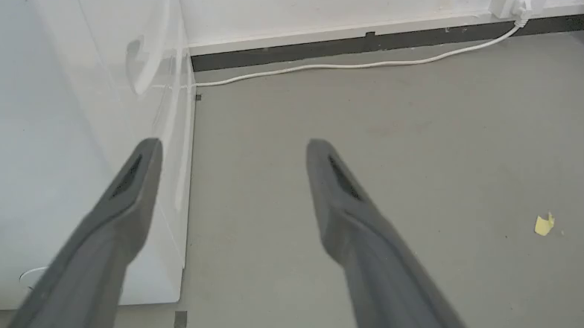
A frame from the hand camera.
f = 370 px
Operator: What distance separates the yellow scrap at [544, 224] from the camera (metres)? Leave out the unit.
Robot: 0.576
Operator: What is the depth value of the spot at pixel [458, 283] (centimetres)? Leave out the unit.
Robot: 51.8
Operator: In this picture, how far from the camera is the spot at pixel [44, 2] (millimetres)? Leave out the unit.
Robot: 165
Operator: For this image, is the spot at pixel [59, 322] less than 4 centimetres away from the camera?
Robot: No.
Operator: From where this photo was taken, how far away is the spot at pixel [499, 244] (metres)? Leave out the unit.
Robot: 0.555
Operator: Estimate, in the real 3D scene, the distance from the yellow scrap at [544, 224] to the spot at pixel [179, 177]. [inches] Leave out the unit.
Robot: 20.2
